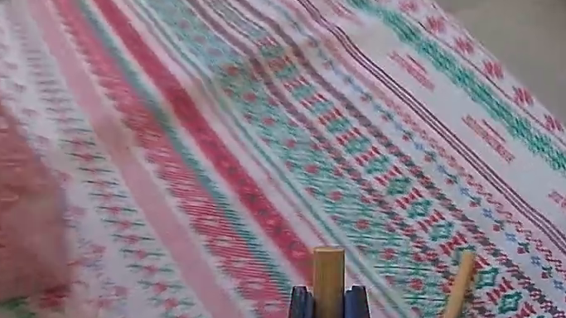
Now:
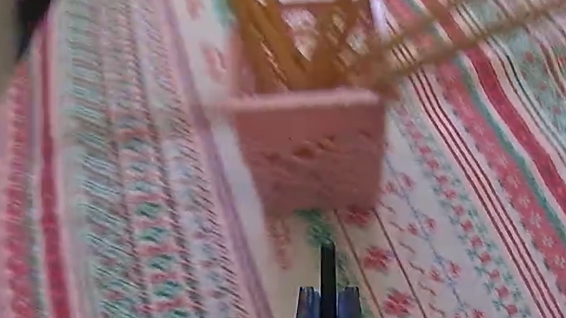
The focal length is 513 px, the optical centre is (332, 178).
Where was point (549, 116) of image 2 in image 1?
[259, 131]
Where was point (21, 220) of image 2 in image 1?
out of view
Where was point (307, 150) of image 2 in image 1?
out of view
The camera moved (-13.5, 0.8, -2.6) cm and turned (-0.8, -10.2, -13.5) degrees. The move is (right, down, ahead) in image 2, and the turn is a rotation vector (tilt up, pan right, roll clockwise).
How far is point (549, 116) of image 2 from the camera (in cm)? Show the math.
Match in image 1: (259, 131)
Lens distortion: too large to triangulate
Depth by eye ≈ 33.7 cm
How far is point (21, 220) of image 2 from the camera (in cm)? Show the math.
Match in image 1: out of view, so can't triangulate
Depth by eye ≈ 29.7 cm
